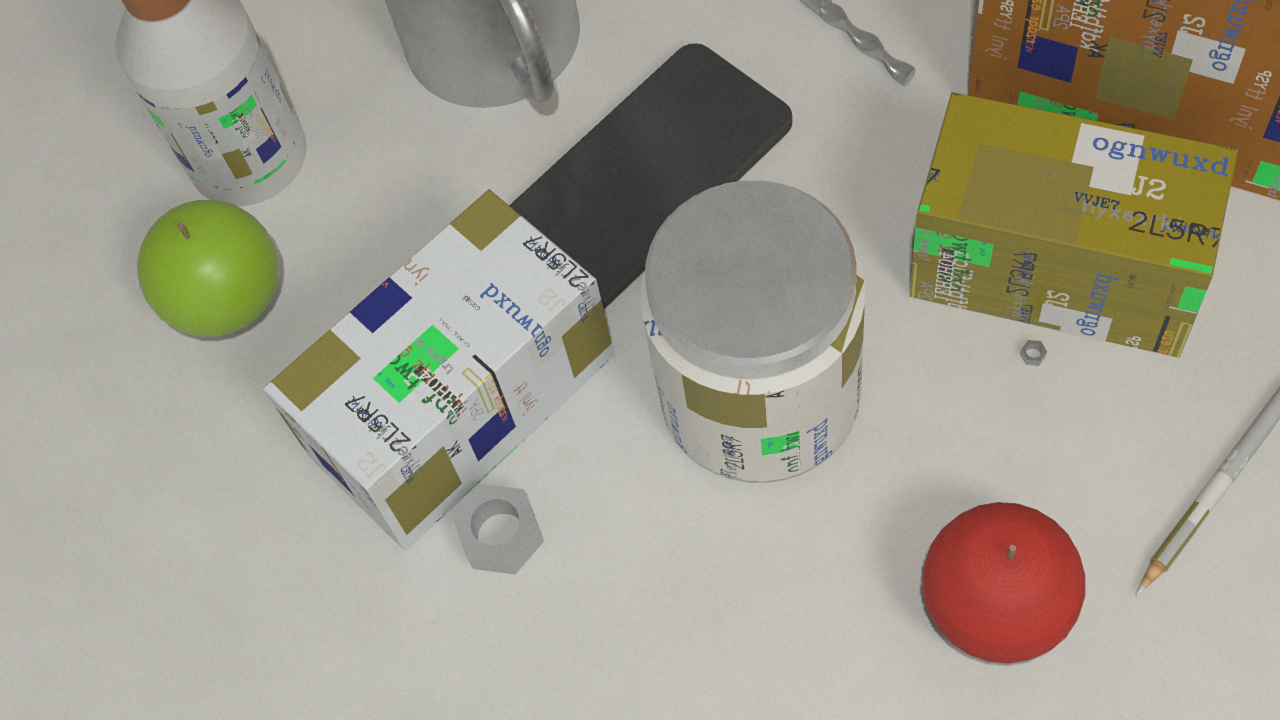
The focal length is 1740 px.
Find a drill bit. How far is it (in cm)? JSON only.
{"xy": [862, 38], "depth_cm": 82.7}
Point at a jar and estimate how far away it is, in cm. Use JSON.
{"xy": [755, 329], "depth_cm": 64.6}
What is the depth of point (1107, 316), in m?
0.733
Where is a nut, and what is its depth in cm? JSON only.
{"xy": [491, 506], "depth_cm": 73.6}
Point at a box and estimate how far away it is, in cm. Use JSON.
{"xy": [445, 367], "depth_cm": 69.8}
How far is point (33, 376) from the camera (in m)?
0.797
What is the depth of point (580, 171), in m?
0.808
